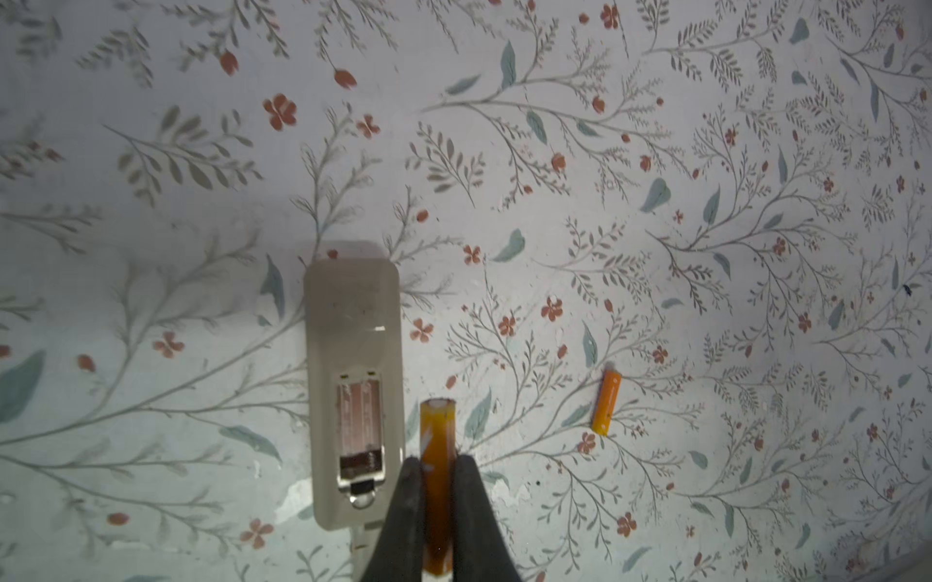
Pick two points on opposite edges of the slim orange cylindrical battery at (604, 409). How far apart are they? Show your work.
True size ≈ 4.3 cm
Edges: (598, 433), (614, 371)
Apparent size = √((614 − 598)² + (433 − 371)²) = 64 px
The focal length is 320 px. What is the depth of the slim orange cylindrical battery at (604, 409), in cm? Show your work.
Depth = focal length × true size / apparent size = 320 × 4.3 / 64 = 21.5 cm
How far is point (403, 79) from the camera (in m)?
0.19
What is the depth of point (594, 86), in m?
0.23
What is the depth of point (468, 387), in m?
0.21
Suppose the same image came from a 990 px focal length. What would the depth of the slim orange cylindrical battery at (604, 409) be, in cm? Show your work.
Depth = focal length × true size / apparent size = 990 × 4.3 / 64 = 66.5 cm
